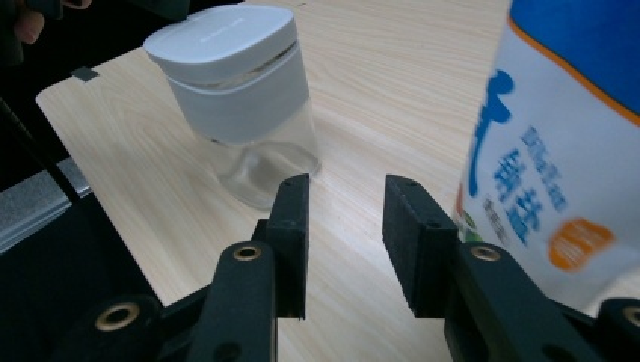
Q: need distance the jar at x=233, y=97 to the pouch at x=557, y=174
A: 14.4 centimetres
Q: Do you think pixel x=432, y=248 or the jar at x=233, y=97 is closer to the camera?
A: pixel x=432, y=248
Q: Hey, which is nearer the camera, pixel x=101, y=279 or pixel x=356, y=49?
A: pixel x=101, y=279
